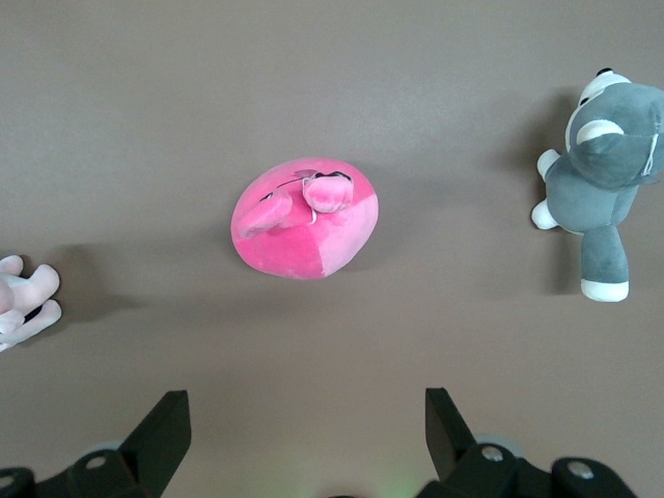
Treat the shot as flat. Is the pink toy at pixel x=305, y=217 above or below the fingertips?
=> above
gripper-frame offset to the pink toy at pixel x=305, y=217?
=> 2 cm left / 6 cm up / 27 cm forward
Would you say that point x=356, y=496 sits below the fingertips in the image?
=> yes
